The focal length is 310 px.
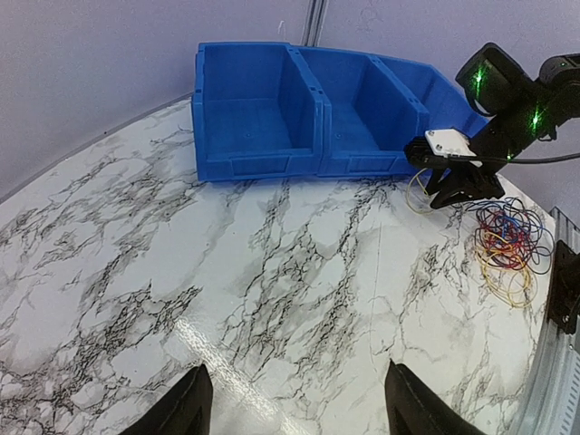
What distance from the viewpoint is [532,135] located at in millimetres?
263

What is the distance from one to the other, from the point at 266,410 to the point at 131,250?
0.226m

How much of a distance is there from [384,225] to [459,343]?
0.591 ft

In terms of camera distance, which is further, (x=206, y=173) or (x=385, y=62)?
(x=385, y=62)

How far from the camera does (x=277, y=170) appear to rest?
0.378 m

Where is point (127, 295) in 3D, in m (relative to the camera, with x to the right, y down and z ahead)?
(-0.178, 0.076, 0.284)

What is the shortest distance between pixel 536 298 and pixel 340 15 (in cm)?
72.3

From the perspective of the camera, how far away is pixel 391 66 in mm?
512

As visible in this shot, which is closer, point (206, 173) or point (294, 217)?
point (206, 173)

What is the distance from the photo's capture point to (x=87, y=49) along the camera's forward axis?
32.8 cm

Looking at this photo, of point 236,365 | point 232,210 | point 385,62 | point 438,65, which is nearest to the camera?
point 236,365

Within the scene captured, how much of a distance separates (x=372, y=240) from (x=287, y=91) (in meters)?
0.268

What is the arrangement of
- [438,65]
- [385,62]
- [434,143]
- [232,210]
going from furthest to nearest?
1. [438,65]
2. [385,62]
3. [232,210]
4. [434,143]

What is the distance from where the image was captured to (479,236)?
41.3cm

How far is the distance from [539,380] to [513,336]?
8.0 cm

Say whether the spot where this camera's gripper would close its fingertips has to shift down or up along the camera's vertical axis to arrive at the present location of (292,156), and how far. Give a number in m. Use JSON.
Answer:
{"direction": "up", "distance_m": 0.134}

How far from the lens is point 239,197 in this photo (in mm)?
387

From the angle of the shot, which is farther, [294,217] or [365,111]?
[365,111]

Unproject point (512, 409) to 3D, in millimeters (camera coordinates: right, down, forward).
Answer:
(260, 222, 256)

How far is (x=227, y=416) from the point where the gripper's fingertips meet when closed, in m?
0.195

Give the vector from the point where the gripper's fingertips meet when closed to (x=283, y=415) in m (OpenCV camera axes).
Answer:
(-0.012, 0.121, 0.148)

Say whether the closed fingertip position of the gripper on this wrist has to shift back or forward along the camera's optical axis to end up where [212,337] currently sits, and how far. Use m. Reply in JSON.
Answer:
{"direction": "forward", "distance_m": 0.183}

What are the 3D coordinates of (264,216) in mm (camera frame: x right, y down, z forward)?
(-39, -9, 374)

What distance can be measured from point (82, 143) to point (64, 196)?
4.94 inches

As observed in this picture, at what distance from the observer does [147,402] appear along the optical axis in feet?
0.739

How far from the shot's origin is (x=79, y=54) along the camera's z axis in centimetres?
32.2

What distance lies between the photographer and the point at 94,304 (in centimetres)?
27.0
